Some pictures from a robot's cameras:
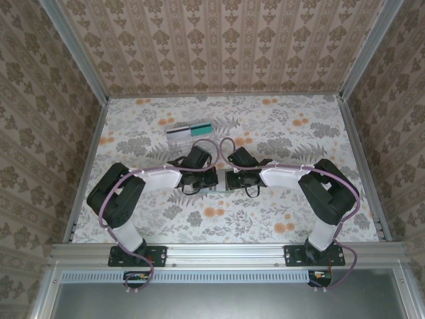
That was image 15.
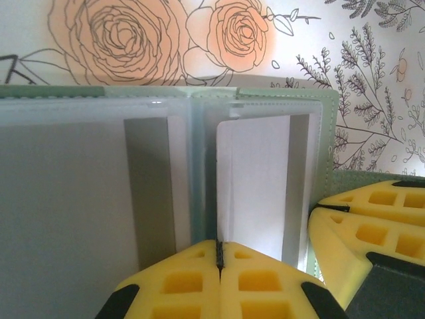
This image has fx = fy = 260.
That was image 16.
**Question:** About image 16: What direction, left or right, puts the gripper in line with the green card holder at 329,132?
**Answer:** Right, I think.

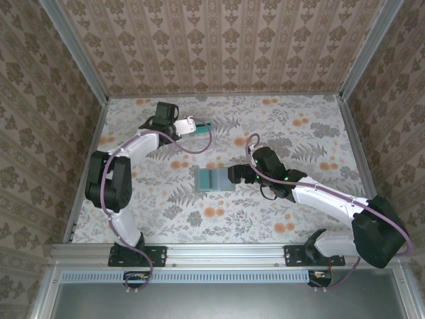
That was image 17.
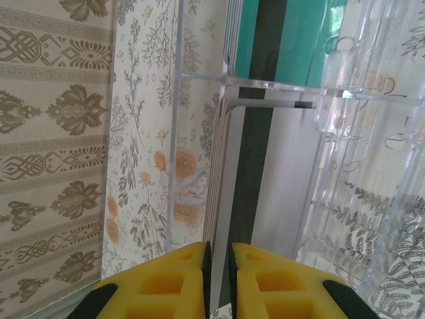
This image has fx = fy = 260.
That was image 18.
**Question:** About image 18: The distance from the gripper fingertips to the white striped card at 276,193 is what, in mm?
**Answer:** I'd put it at 46 mm.

